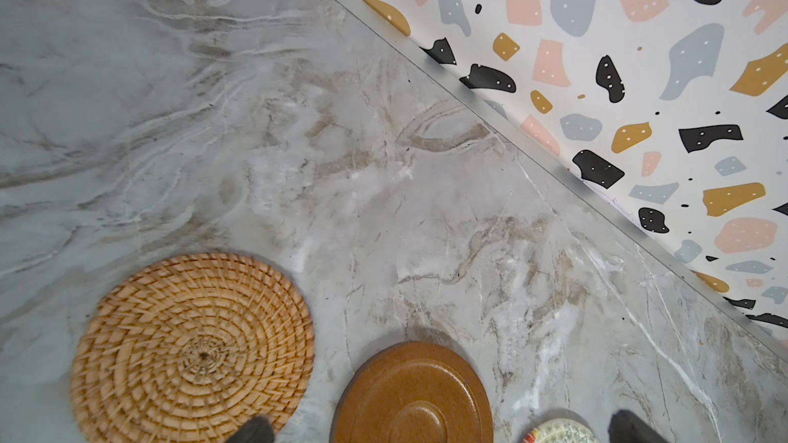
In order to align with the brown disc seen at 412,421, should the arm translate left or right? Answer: Left.
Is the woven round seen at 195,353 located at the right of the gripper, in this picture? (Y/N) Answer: N.
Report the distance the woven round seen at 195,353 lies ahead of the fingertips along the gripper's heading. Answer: 7.7 centimeters.
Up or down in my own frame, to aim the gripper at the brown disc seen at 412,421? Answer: Down.
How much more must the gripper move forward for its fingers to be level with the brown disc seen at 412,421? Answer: 8.8 centimeters.
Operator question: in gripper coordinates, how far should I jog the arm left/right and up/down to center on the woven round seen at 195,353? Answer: 12.6 centimeters left / 4.2 centimeters down.
